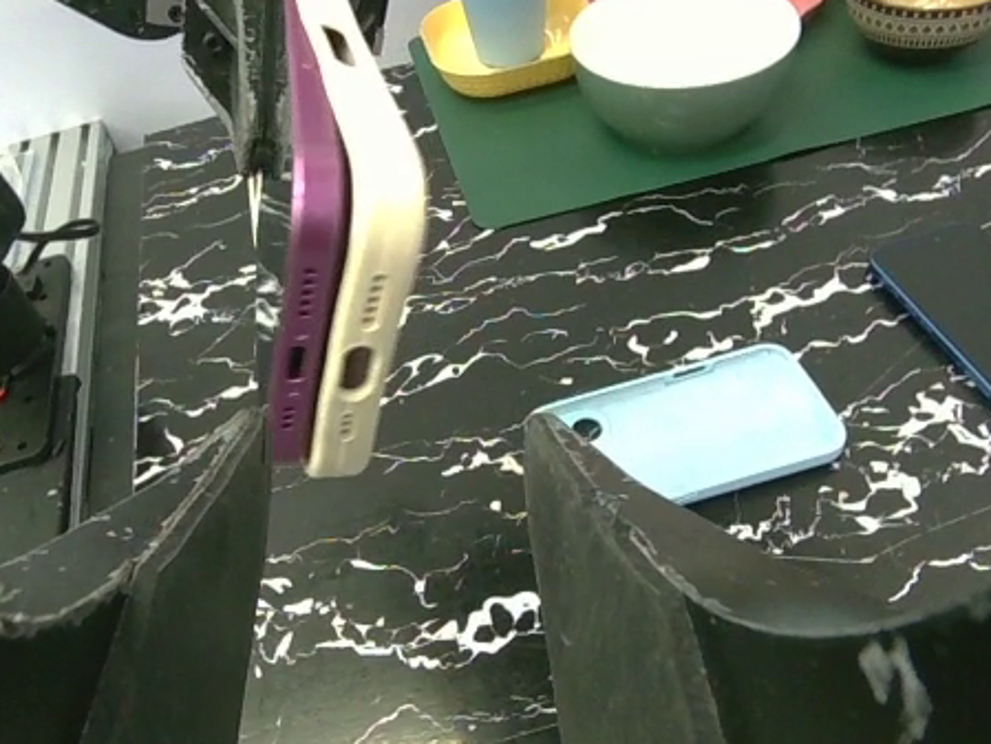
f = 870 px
the light blue case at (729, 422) depth: 452 mm
distance from camera to the purple phone: 137 mm
the purple phone horizontal side vs hand: left
